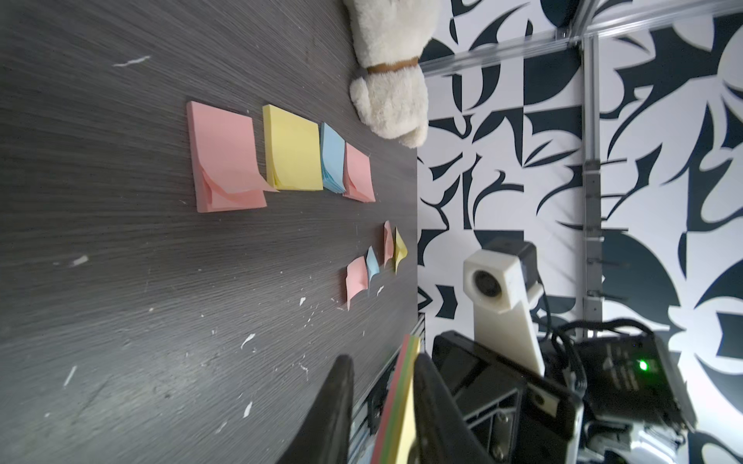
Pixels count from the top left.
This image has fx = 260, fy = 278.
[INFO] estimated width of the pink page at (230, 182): 5.0 centimetres
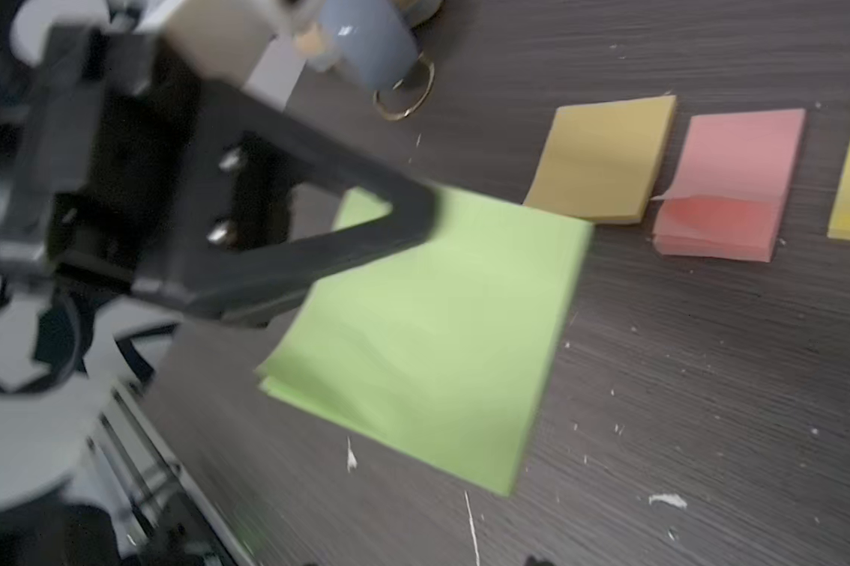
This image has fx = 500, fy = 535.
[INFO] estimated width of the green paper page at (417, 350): 7.3 centimetres
